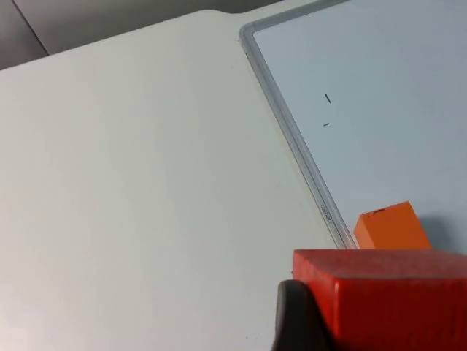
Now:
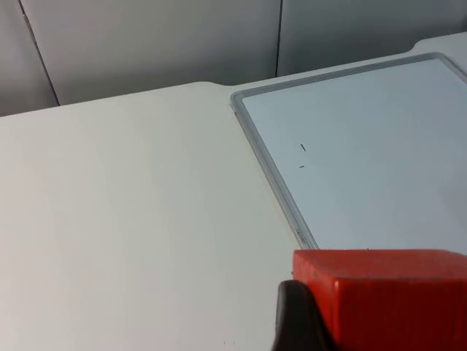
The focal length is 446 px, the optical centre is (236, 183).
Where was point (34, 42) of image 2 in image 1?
out of view
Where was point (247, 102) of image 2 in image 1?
[259, 38]
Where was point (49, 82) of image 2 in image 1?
[27, 26]
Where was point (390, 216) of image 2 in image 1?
[428, 184]
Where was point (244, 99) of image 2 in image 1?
[255, 34]
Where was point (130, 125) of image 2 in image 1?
[126, 77]
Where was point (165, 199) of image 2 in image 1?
[173, 173]
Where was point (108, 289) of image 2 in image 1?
[122, 285]
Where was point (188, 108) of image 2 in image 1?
[191, 50]
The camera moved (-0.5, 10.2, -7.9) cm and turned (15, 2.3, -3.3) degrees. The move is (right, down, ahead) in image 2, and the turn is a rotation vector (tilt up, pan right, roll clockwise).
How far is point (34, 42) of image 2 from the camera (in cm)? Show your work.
Same point in image 1: out of view, so can't triangulate
Depth by eye: about 71.5 cm
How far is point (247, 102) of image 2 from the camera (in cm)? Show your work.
Same point in image 1: (259, 38)
Lens distortion: small
Without the rotation = (259, 38) rotated by (-15, -2.3, 3.3) degrees = (245, 161)
Parallax in y = 161 - 102 = 59 px
Pixels from centre = 161 - 183 = -22 px
Depth = (focal length * move down - pixels from centre * move ahead) / parallax = (446 * 10.2 - (-22) * (-7.9)) / 59 = (4549.2 - 173.8) / 59 = 4375.4 / 59 = 74.2 cm
